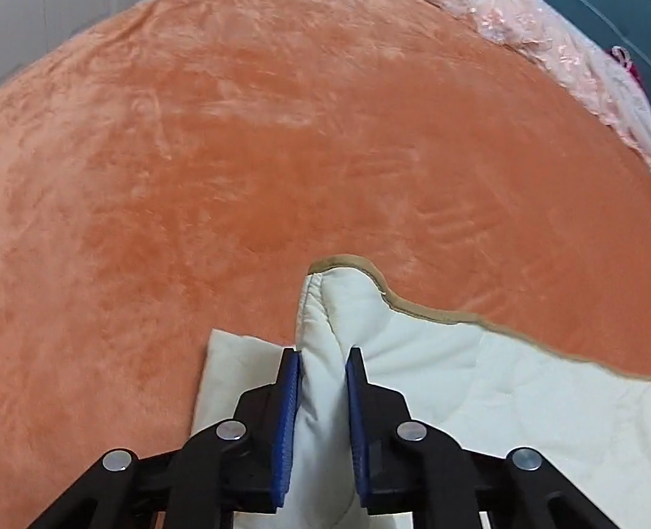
1. Camera distance of point 103,32? Reply in plain English.
From the viewpoint of this photo, point 103,32 is 333 millimetres away.
2. Guess how far point 180,8 is from the lens. Reply in plain English.
The photo places point 180,8 at a depth of 411 millimetres.
3. Point 45,48 to point 383,415, how far? Reply in plain English.
In the real scene, point 45,48 and point 383,415 are separated by 1278 millimetres, point to point.
4. Along the viewing direction, how far away is point 45,48? Reply in plain English.
The range from the camera to point 45,48 is 754 millimetres.
5. How far is it from point 103,32 over to point 180,8? Reply in plain English.
Taking depth into account, point 103,32 and point 180,8 are 128 millimetres apart.
